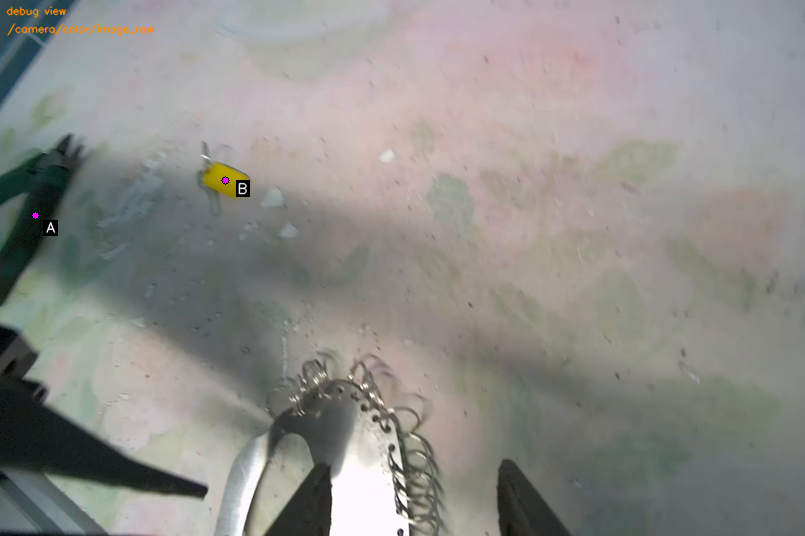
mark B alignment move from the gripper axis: left 6.0 inches / up 1.9 inches
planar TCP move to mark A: left 14.3 inches / up 0.5 inches
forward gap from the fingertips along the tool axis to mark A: 10.1 inches
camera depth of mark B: 10.7 inches
